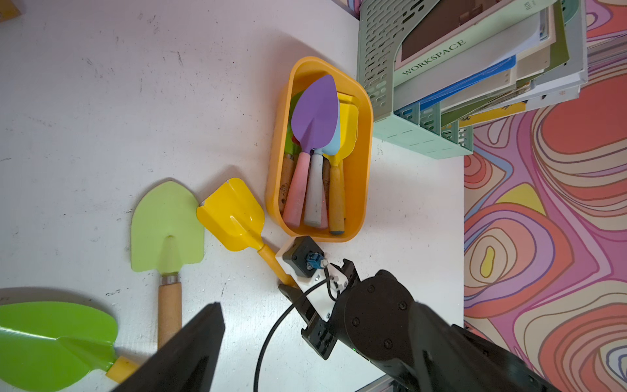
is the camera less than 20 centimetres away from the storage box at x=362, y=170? nope
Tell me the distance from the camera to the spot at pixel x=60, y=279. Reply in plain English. The spot at pixel x=60, y=279 is at a depth of 21 centimetres.
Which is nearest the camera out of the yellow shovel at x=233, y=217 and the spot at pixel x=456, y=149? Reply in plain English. Of the yellow shovel at x=233, y=217 and the spot at pixel x=456, y=149, the camera is closer to the yellow shovel at x=233, y=217.
